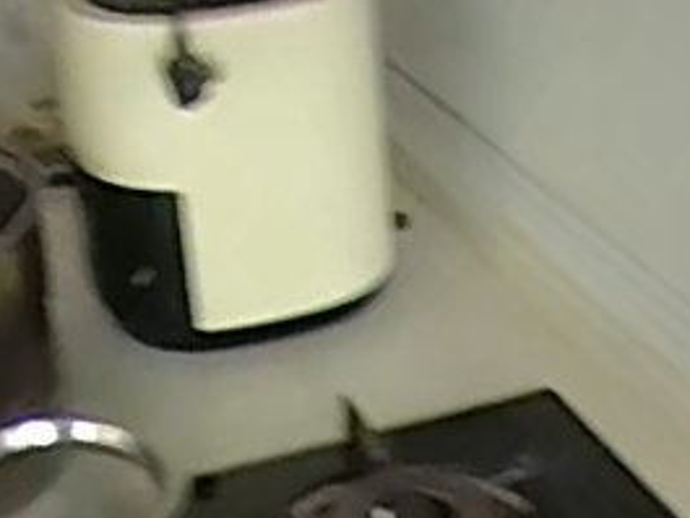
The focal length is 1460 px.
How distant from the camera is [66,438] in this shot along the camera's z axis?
0.903m

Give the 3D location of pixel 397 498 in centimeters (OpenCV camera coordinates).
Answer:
(3.1, 14.4, 87.0)

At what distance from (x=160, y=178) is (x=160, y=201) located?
24 mm

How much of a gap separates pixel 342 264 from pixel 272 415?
0.417 ft

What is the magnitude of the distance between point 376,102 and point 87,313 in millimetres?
270

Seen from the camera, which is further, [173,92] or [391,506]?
[173,92]

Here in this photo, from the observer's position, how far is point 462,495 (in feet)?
2.854

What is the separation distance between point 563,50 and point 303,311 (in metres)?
0.360

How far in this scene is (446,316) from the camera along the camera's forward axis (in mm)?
1120

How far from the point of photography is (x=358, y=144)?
1093 mm

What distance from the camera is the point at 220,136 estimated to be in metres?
1.002

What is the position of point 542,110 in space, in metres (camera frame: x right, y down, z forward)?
(0.176, -0.132, 1.311)

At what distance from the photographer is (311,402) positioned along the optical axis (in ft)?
3.609

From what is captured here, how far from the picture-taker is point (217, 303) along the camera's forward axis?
1.087m

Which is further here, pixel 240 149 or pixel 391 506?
pixel 240 149

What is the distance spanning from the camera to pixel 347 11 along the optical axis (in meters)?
1.025

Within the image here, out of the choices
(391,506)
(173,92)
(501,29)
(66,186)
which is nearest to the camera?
(391,506)

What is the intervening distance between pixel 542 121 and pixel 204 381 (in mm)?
410

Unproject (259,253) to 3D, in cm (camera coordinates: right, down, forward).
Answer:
(-6.4, -0.4, 108.0)

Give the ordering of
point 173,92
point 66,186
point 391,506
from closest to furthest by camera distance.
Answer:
point 391,506, point 173,92, point 66,186

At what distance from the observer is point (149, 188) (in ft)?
3.385

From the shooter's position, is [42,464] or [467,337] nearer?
[42,464]

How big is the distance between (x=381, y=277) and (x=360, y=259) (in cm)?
2.5
